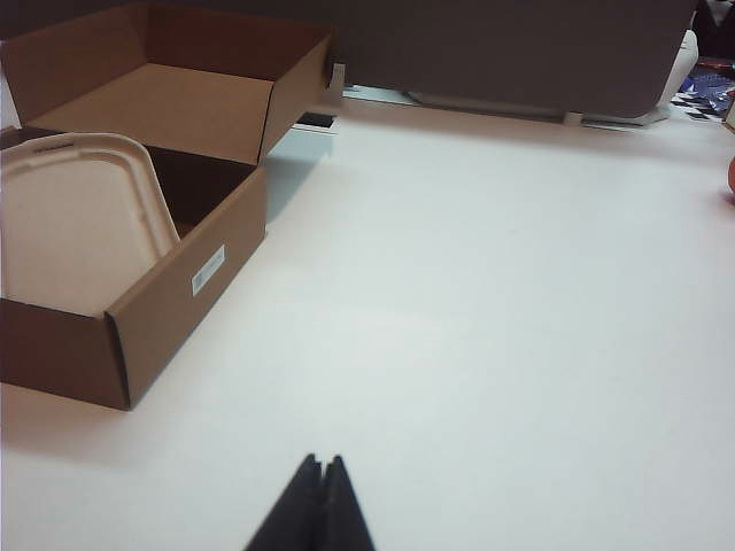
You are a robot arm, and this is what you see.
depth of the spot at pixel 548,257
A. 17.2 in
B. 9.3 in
A
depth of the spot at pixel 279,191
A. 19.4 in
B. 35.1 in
A
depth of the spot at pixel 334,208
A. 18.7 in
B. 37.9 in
A
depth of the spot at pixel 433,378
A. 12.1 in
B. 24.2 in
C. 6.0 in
A
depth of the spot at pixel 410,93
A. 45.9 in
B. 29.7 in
B
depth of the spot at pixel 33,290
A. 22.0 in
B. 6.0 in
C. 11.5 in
C
